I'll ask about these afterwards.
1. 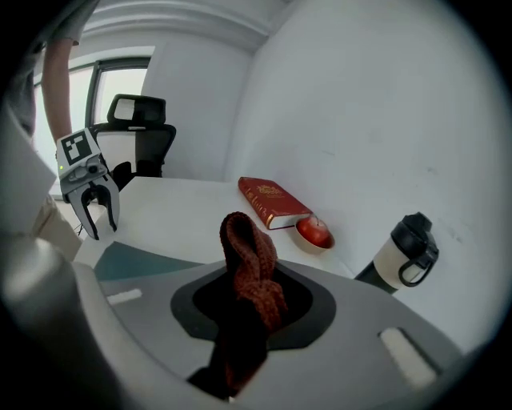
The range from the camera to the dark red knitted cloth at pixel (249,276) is 70 mm.
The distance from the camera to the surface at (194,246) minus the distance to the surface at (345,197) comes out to -77 mm.
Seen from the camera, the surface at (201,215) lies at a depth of 308 mm.
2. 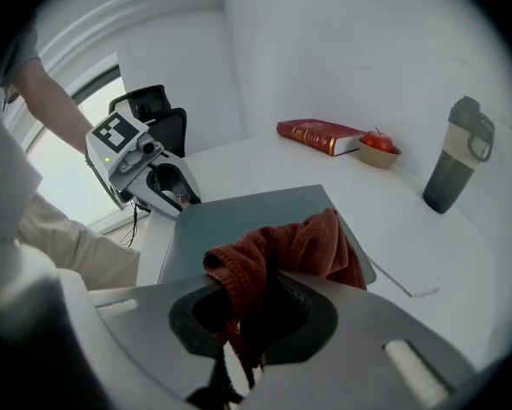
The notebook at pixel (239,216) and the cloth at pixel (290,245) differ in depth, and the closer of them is the cloth.
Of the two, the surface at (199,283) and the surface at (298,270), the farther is the surface at (298,270).
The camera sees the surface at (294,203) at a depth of 172 mm.
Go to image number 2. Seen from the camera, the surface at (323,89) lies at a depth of 369 mm.
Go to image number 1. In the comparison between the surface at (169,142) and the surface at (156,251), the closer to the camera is the surface at (156,251).
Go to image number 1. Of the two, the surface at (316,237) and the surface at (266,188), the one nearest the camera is the surface at (316,237).
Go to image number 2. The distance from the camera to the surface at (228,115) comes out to 1220 mm.
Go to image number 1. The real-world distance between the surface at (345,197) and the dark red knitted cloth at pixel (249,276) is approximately 351 mm.
